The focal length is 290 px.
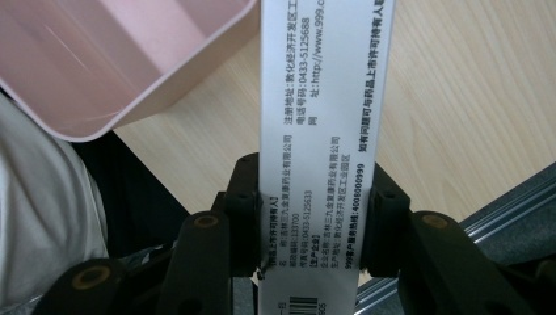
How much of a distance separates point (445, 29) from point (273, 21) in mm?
288

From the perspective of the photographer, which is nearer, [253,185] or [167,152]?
[253,185]

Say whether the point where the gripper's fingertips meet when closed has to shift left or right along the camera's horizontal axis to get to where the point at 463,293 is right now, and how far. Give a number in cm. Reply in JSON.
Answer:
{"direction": "right", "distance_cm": 2.3}

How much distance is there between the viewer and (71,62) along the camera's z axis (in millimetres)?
249

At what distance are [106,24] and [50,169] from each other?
0.553ft

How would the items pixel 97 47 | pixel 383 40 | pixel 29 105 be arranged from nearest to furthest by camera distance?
1. pixel 383 40
2. pixel 29 105
3. pixel 97 47

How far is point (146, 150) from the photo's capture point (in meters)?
0.30

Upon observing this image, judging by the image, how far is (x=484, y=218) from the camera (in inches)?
45.34

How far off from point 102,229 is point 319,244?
0.38 meters

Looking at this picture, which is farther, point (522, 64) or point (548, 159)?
point (548, 159)

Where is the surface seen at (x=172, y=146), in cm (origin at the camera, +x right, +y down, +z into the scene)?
(-11.1, -1.2, 30.2)

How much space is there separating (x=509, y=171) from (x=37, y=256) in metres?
0.52

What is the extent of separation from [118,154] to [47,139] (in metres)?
0.08

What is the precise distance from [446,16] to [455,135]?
0.404 feet

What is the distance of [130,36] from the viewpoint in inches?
10.63

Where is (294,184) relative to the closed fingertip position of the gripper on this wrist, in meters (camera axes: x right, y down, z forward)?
(-0.004, -0.001, -0.032)

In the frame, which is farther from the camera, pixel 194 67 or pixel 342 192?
pixel 194 67

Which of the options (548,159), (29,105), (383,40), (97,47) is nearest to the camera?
(383,40)

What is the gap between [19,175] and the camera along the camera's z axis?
277mm

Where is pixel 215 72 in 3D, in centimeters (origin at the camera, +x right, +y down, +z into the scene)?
(-6.1, -8.5, 28.4)

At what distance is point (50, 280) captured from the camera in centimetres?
31.4

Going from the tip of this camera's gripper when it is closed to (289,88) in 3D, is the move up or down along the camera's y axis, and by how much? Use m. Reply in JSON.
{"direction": "up", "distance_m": 0.026}

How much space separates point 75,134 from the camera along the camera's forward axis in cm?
17.4

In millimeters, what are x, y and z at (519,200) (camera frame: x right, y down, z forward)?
(971, 169, 1127)

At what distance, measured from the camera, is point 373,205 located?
79mm

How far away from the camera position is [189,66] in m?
0.18

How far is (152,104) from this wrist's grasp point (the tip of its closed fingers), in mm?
143
